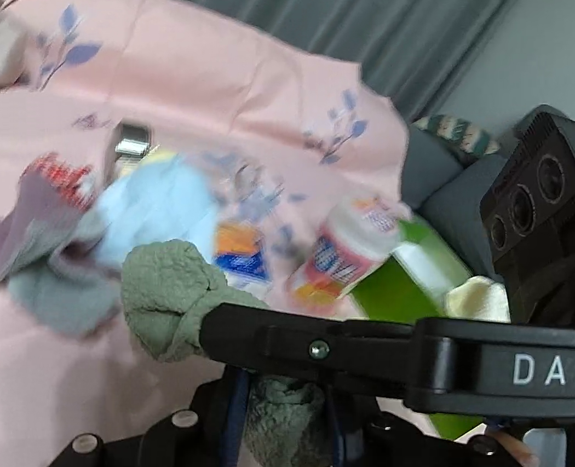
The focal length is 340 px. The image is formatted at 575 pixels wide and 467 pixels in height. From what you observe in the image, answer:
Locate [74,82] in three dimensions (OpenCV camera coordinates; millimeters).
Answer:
(-349, -262, 435)

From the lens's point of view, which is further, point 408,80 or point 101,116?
point 408,80

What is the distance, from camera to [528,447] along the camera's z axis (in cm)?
8.2

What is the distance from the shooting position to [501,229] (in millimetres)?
137

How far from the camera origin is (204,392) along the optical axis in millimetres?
85

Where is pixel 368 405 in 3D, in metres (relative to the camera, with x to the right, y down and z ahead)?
(0.022, 0.045, 0.079)

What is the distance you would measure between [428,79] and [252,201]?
1.32m

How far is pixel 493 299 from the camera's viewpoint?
0.30 m

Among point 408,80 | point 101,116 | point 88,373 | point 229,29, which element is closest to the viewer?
point 88,373

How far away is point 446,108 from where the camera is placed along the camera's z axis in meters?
1.42

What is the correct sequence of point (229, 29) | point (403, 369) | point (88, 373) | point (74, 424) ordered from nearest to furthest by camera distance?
point (403, 369), point (74, 424), point (88, 373), point (229, 29)

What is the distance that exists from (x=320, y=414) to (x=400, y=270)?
0.24 metres

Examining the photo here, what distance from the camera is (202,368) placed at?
0.20 meters

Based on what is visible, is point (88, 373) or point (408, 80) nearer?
point (88, 373)

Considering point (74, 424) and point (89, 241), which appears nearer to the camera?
point (74, 424)

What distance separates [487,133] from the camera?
1.09 m

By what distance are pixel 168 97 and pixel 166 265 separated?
51.6cm

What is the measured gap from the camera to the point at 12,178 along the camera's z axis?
0.741 ft

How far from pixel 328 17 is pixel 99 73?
828mm

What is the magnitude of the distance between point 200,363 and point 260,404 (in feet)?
0.39

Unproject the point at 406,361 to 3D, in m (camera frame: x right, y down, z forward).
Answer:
(0.023, 0.024, 0.058)

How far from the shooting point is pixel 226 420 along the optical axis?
7.2 cm

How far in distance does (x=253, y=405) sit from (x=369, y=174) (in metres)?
0.76
